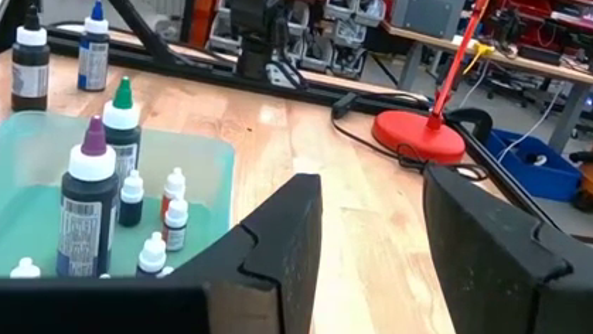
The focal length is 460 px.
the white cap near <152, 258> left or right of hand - Left
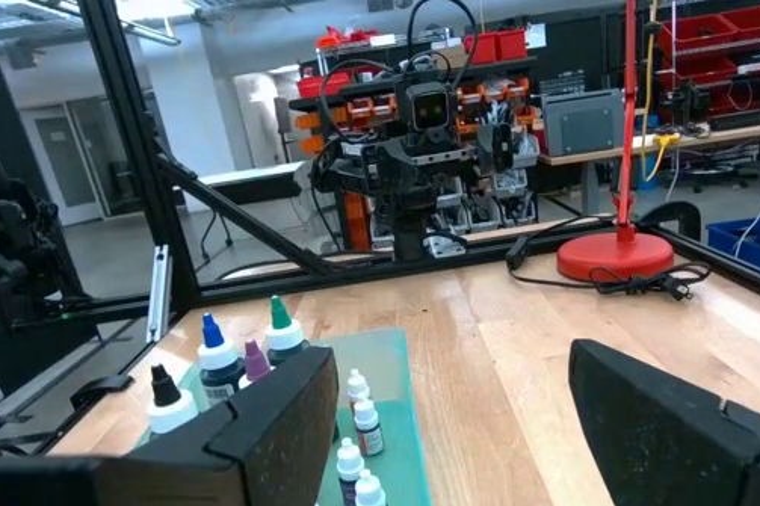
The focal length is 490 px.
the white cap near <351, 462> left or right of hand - Left
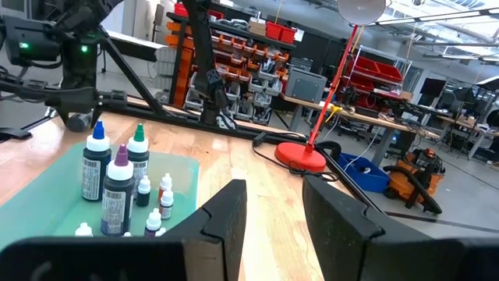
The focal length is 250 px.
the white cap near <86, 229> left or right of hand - Left
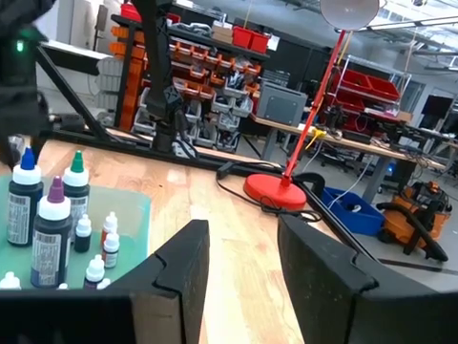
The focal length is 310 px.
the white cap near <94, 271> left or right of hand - Left
